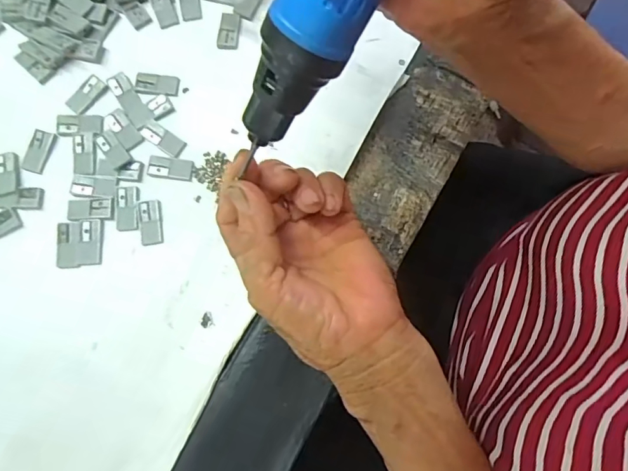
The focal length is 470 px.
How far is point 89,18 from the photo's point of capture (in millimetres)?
320

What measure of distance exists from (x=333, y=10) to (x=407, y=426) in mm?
179

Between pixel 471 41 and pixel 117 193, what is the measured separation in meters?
0.223

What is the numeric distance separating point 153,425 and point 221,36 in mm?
251

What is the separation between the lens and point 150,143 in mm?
304

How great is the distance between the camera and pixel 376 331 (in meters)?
0.215

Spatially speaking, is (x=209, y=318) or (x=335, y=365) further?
(x=209, y=318)

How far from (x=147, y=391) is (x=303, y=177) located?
0.156m

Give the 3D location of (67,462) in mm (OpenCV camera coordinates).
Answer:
(-138, 127, 263)

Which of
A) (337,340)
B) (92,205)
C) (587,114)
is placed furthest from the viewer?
(92,205)

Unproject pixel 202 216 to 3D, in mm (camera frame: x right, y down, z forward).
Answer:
(-71, -12, 296)

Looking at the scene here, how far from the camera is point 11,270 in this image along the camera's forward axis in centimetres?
28.7

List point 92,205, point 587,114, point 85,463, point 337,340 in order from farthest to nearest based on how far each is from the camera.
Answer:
point 92,205 → point 85,463 → point 587,114 → point 337,340

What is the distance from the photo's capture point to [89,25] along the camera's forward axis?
0.320 m

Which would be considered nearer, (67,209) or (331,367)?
(331,367)

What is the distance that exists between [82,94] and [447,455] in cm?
30.8

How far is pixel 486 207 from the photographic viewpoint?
0.767 metres

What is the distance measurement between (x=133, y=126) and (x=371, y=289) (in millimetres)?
195

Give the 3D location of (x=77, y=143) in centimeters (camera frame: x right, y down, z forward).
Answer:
(-15.4, -6.0, 30.5)

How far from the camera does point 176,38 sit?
324 millimetres

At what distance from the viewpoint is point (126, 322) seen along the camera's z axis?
11.13 inches

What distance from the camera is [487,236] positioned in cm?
76.4
